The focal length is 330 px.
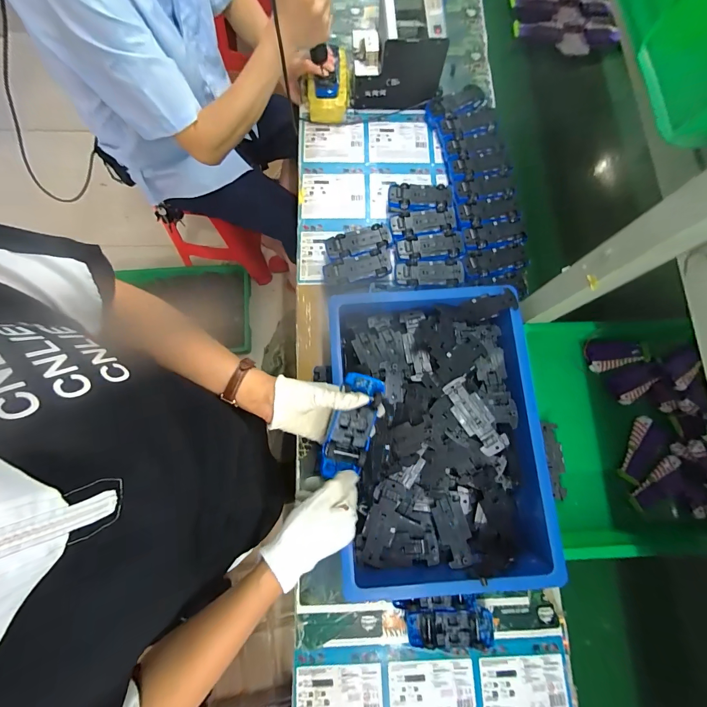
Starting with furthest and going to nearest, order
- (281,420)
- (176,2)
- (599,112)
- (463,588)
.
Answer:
(599,112) → (176,2) → (463,588) → (281,420)

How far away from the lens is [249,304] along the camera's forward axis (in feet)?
4.606

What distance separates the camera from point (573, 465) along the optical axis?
1.944ft

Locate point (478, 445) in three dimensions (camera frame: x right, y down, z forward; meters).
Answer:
(0.191, 0.140, 0.512)

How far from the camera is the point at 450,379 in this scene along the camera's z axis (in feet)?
1.711

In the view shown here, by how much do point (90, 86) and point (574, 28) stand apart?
1.091 metres

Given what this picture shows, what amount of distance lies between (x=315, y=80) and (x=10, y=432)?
2.678ft

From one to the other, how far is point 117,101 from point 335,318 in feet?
1.906

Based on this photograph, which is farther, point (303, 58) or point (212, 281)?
point (212, 281)

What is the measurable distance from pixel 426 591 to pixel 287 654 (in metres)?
0.657

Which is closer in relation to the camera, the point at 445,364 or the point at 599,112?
the point at 445,364

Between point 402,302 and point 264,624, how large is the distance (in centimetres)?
93.3

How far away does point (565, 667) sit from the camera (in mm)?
524

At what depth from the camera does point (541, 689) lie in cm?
52.3

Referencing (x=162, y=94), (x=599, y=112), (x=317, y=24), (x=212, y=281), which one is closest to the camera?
(x=317, y=24)

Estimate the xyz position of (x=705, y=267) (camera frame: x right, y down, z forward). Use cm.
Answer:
(34.8, -8.5, 33.0)

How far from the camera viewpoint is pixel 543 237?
4.393 ft

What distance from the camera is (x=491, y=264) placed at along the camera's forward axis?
25.06 inches

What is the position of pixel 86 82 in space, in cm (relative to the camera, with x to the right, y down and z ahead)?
(-48.7, -49.4, 60.9)

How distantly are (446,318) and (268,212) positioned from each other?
59.8 centimetres

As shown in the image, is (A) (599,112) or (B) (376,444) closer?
(B) (376,444)

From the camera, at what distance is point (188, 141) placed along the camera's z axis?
2.137 feet

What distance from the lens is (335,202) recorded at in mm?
707
